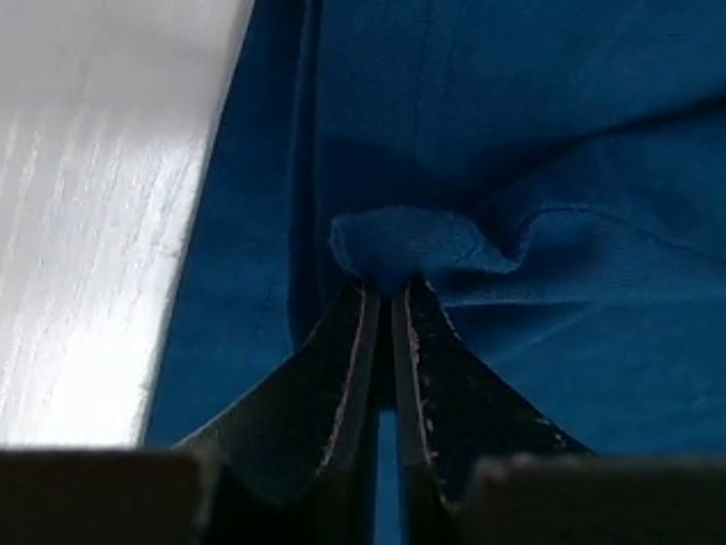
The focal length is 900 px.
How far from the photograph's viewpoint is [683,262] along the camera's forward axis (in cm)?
19.5

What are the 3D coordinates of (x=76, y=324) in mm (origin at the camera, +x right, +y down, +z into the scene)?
(-58, 10, 186)

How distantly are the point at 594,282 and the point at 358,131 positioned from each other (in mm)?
63

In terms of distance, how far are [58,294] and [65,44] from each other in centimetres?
5.2

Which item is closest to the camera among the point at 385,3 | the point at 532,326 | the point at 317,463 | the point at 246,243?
the point at 317,463

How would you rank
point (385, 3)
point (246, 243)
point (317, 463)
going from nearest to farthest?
point (317, 463) < point (385, 3) < point (246, 243)

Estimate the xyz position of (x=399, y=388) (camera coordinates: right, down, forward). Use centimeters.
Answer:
(0.4, 1.2, 9.5)

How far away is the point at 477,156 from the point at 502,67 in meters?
0.019

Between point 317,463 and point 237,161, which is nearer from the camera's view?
point 317,463

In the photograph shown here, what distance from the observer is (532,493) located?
34mm

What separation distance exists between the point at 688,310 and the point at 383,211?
0.091 m

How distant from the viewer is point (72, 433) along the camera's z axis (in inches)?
7.89

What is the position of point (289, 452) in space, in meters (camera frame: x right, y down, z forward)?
(-0.006, 0.015, 0.078)

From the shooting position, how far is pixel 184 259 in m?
0.183

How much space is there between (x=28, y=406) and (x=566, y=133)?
126 millimetres

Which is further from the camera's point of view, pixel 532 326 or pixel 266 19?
pixel 532 326

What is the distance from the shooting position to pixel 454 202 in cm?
18.1

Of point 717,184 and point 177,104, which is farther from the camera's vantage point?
point 717,184

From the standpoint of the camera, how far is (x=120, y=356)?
0.192 meters

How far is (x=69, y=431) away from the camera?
200 mm

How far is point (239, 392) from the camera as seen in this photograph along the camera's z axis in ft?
0.666

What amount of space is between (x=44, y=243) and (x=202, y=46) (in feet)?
0.164

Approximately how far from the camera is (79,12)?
15.3 cm
